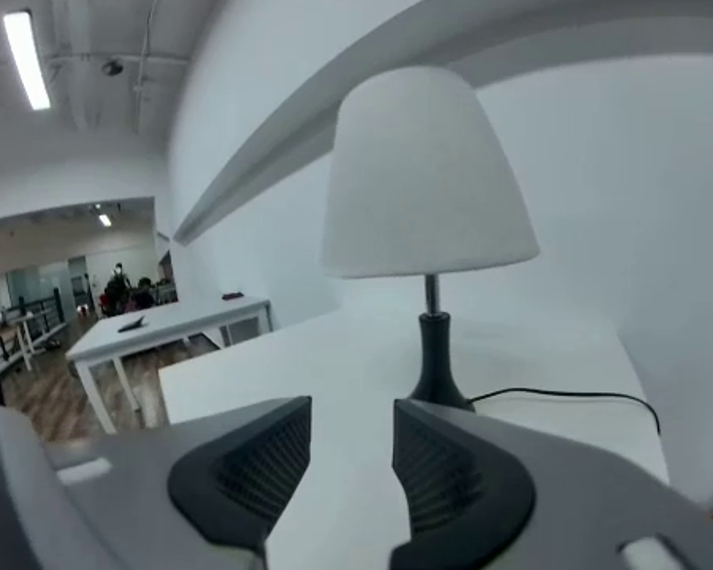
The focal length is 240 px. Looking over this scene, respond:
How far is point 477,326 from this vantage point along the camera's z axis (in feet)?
1.63

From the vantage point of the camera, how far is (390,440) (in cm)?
23.6

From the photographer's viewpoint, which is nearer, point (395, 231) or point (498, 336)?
point (395, 231)

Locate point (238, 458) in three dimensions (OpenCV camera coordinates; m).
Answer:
(-0.037, 0.055, 0.061)

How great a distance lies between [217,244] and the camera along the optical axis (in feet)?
5.58

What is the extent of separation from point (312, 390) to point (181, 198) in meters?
2.38

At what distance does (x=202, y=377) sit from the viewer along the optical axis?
0.41 meters

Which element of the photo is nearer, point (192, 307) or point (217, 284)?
point (192, 307)

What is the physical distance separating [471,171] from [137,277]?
14.851 ft

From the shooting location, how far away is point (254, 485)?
0.07m

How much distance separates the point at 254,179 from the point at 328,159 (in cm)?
59.2

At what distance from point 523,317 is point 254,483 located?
1.790ft

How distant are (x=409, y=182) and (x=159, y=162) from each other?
396.1 cm

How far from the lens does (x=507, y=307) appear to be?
469 millimetres

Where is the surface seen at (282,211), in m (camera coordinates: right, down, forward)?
(-0.325, -0.326, 1.004)

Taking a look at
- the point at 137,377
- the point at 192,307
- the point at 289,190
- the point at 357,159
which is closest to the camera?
the point at 357,159

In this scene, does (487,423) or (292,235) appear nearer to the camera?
(487,423)

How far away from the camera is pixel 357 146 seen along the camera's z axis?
170mm

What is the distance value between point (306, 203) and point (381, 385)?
0.75 meters

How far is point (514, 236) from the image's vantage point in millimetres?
142

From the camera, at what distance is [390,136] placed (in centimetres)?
15.5

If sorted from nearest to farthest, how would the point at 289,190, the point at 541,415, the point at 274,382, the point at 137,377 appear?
the point at 541,415, the point at 274,382, the point at 289,190, the point at 137,377

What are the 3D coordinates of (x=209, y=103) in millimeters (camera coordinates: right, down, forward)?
(-890, -1109, 1110)
